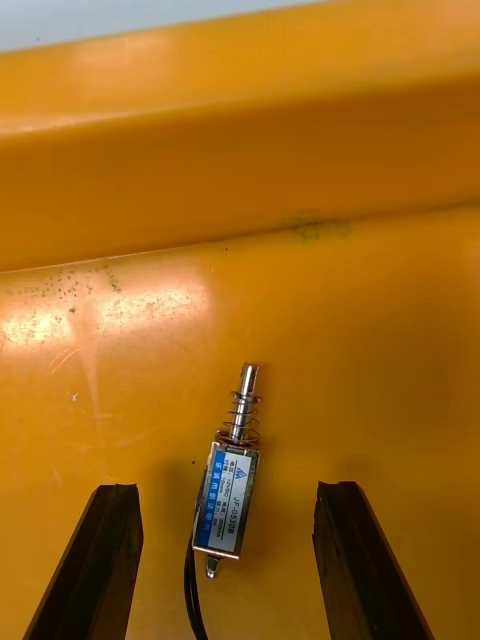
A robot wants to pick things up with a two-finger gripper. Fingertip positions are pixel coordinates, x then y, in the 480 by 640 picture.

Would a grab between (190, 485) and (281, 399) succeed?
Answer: No

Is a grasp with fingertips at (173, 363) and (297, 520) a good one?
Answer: No

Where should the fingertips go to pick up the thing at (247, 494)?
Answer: [[173, 439], [294, 465]]

